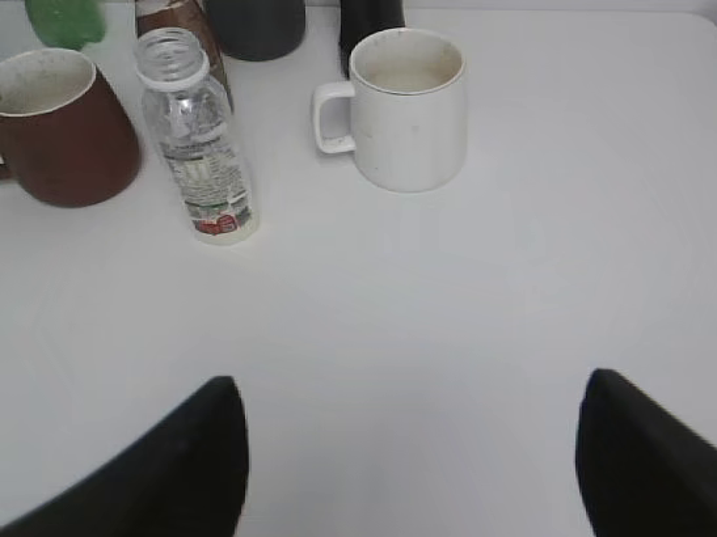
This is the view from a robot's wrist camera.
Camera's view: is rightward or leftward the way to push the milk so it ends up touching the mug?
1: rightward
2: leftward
1
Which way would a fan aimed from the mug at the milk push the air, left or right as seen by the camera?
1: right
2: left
2
